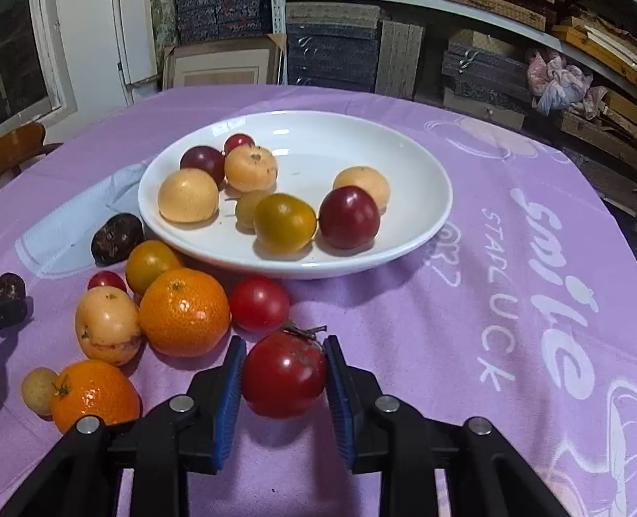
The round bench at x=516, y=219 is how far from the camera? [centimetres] 26.8 cm
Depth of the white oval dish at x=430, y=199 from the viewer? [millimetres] 234 mm
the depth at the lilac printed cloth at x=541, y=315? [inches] 7.3 in
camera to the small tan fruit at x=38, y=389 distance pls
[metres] 0.105 m
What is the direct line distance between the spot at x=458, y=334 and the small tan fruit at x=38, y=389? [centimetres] 24.7 cm
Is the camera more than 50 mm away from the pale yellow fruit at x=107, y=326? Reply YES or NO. YES
